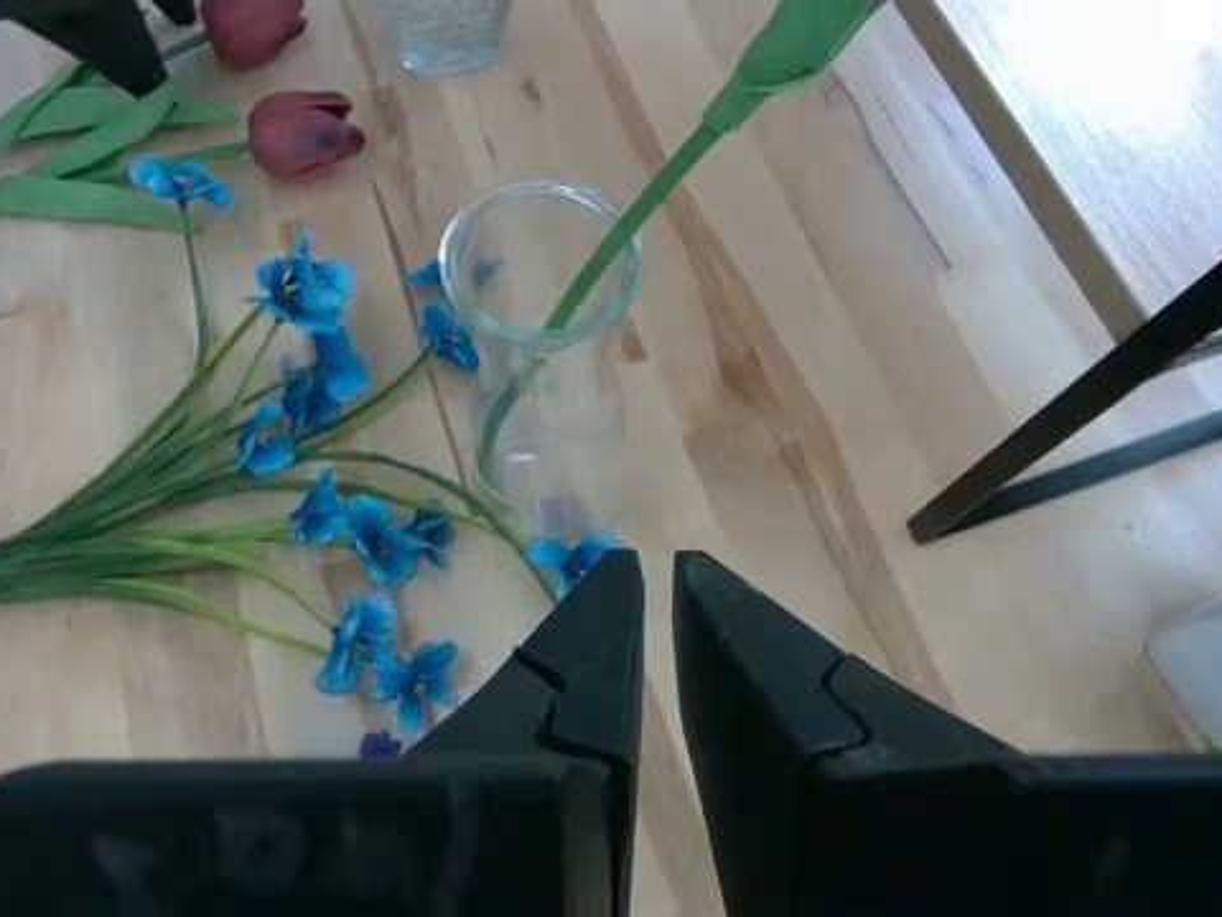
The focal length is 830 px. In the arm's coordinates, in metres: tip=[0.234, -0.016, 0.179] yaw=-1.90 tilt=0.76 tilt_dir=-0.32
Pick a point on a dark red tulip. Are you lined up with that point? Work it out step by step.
Dark red tulip: at (304, 136)
Going straight down, the gripper lands at: (630, 721)
Offset right in the image ≈ -0.135 m
Offset up in the image ≈ 0.230 m
Image right, in the arm's axes = (cos(yaw), sin(yaw)) = (cos(-1.90), sin(-1.90)) = (-0.323, -0.946)
Image up, in the arm's axes = (-sin(yaw), cos(yaw)) = (0.946, -0.323)
Move = offset right × image right + offset up × image up = -0.135 × (-0.323, -0.946) + 0.230 × (0.946, -0.323) = (0.261, 0.053) m
Target = tip + move = (0.234, -0.016) + (0.261, 0.053) = (0.495, 0.037) m
Length of the move = √(0.261² + 0.053²) = 0.266 m
Lined up (within 0.02 m)? 0.266 ≥ 0.02, so no
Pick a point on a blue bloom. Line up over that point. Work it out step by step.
Blue bloom: at (411, 678)
Going straight down, the gripper lands at: (630, 721)
Offset right in the image ≈ -0.073 m
Offset up in the image ≈ 0.011 m
Image right, in the arm's axes = (cos(yaw), sin(yaw)) = (cos(-1.90), sin(-1.90)) = (-0.323, -0.946)
Image up, in the arm's axes = (-sin(yaw), cos(yaw)) = (0.946, -0.323)
Move = offset right × image right + offset up × image up = -0.073 × (-0.323, -0.946) + 0.011 × (0.946, -0.323) = (0.034, 0.066) m
Target = tip + move = (0.234, -0.016) + (0.034, 0.066) = (0.268, 0.050) m
Length of the move = √(0.034² + 0.066²) = 0.074 m
Lined up to begin with (within 0.02 m)? 0.074 ≥ 0.02, so no
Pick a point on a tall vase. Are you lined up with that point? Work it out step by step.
Tall vase: at (518, 240)
Going straight down, the gripper lands at: (630, 721)
Offset right in the image ≈ -0.031 m
Offset up in the image ≈ 0.103 m
Image right, in the arm's axes = (cos(yaw), sin(yaw)) = (cos(-1.90), sin(-1.90)) = (-0.323, -0.946)
Image up, in the arm's axes = (-sin(yaw), cos(yaw)) = (0.946, -0.323)
Move = offset right × image right + offset up × image up = -0.031 × (-0.323, -0.946) + 0.103 × (0.946, -0.323) = (0.107, -0.004) m
Target = tip + move = (0.234, -0.016) + (0.107, -0.004) = (0.341, -0.020) m
Length of the move = √(0.107² + (-0.004)²) = 0.107 m
Lined up (within 0.02 m)? 0.107 ≥ 0.02, so no
